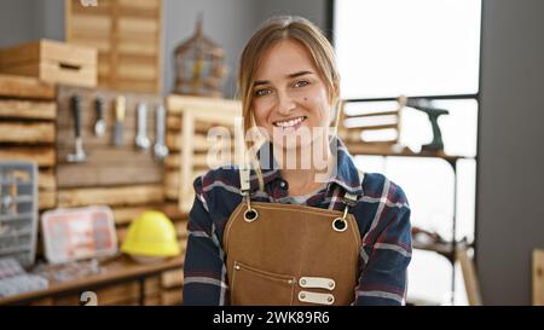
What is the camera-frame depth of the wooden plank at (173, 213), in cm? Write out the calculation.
Edge pixels: (162, 206), (186, 219)
Physical size across the view ≈ 13.2 cm
Size in the image = √((186 − 162)² + (219 − 206)²) = 27 px
Focal length ≈ 470 px
Distance = focal length × physical size ÷ size in the image = 470 × 13.2 ÷ 27 = 229.8 cm
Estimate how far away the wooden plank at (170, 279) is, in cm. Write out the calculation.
Edge pixels: (160, 278), (183, 278)
Physical size across the view ≈ 10.7 cm
Size in the image = 183 − 160 = 23 px
Distance = focal length × physical size ÷ size in the image = 470 × 10.7 ÷ 23 = 218.7 cm
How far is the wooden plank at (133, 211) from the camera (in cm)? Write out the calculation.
Edge pixels: (113, 214), (160, 210)
Physical size across the view ≈ 21.5 cm
Size in the image = √((160 − 113)² + (214 − 210)²) = 47 px
Distance = focal length × physical size ÷ size in the image = 470 × 21.5 ÷ 47 = 215.0 cm
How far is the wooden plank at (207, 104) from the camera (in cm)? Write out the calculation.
Edge pixels: (165, 103), (241, 109)
Physical size across the view ≈ 38.2 cm
Size in the image = √((241 − 165)² + (109 − 103)²) = 76 px
Distance = focal length × physical size ÷ size in the image = 470 × 38.2 ÷ 76 = 236.2 cm
